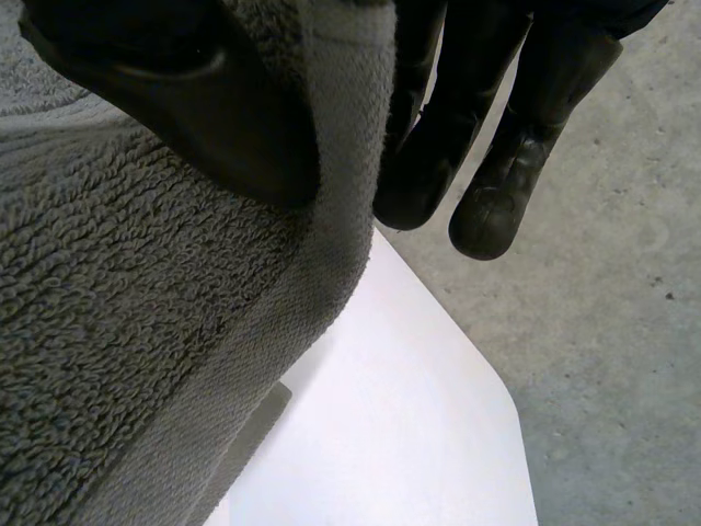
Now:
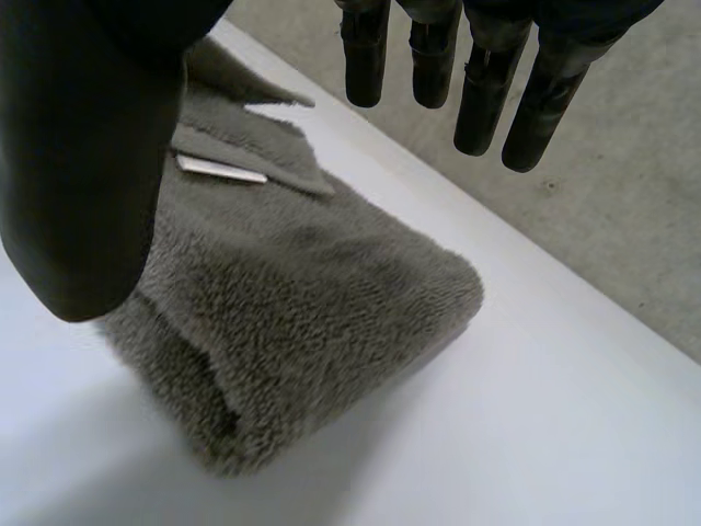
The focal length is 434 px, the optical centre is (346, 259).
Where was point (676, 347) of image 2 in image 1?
[419, 279]
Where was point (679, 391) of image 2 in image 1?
[391, 315]
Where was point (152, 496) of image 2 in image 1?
out of view
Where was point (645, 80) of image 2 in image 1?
out of view
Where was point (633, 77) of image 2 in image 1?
out of view
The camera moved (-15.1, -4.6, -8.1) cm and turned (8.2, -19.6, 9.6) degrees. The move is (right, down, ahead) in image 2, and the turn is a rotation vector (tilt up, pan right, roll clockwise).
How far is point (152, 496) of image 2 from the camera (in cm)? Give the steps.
Match in image 1: out of view, so can't triangulate
Depth ≈ 13.2 cm
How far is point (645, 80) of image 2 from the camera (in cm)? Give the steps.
Match in image 1: out of view, so can't triangulate
Depth ≈ 51.9 cm
